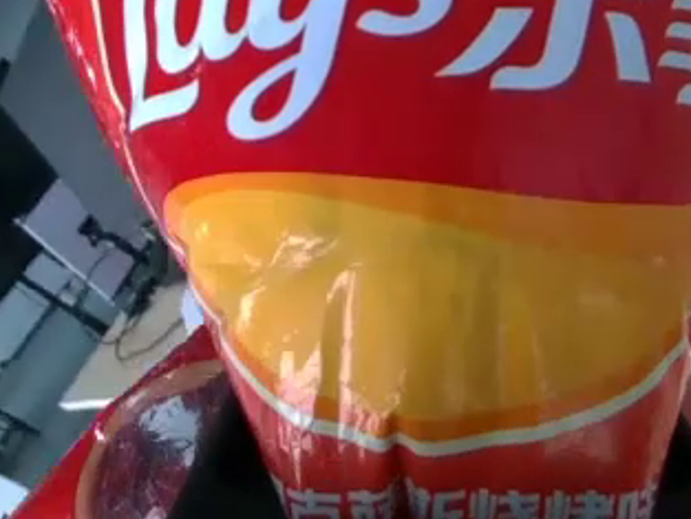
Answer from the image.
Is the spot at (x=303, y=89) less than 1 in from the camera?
no
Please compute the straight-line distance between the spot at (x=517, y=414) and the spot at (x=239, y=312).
1 in
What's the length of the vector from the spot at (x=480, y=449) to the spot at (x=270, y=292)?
1 in
